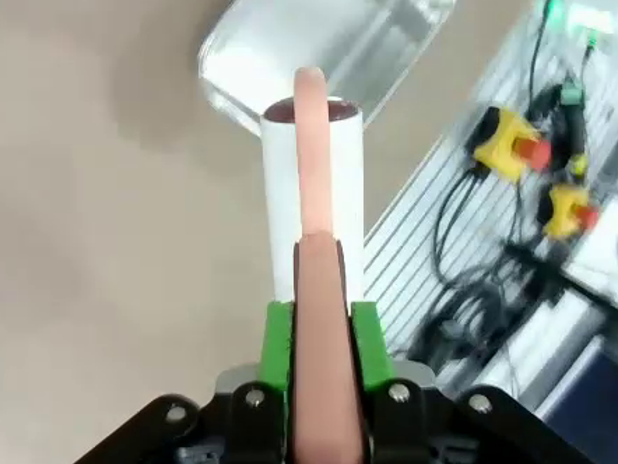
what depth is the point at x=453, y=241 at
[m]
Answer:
It's roughly 0.744 m from the lens.
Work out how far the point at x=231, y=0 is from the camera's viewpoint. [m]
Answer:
Roughly 0.317 m.
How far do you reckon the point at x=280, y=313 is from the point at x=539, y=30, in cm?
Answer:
69.3 cm or so.
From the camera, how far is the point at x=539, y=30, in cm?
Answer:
Roughly 65.4 cm from the viewpoint.
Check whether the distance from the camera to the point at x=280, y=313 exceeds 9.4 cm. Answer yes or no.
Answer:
Yes
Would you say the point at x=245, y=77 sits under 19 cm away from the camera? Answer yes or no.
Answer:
No
